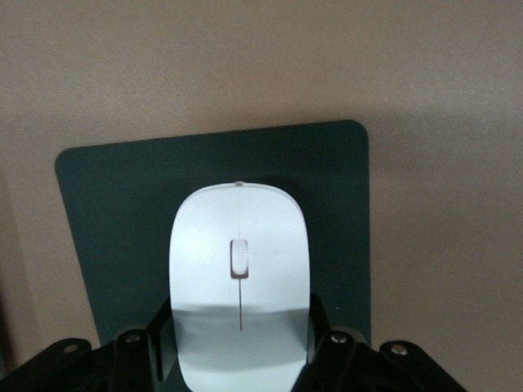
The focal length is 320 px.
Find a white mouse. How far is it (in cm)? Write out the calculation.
Location: (239, 253)
Edge pixels: (170, 287), (309, 287)
Apparent span = 309 - 170 = 139 px
Real span ≈ 5.6 cm
Distance from the camera = focal length × real span / apparent span = 320 × 5.6 / 139 = 12.9 cm
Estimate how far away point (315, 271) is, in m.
0.18
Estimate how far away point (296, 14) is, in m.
0.15
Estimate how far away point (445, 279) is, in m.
0.19
